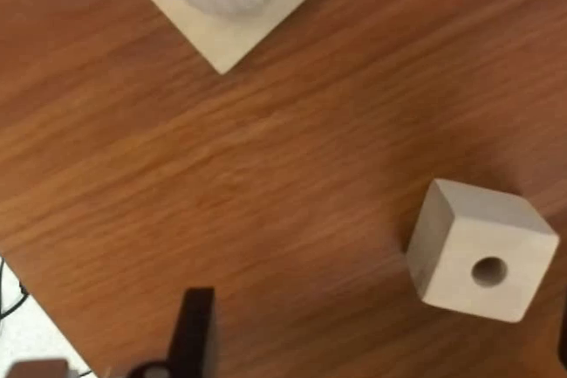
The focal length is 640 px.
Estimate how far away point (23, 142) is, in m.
0.199
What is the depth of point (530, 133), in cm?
19.4
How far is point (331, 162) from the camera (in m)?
0.199
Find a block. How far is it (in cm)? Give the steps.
Location: (483, 242)
Edge pixels: (413, 235), (546, 268)
Size in pixels = √((546 - 413)² + (268 - 235)²) = 137 px
True size ≈ 4.1 cm
Depth = focal length × true size / size in pixels = 640 × 4.1 / 137 = 19.2 cm
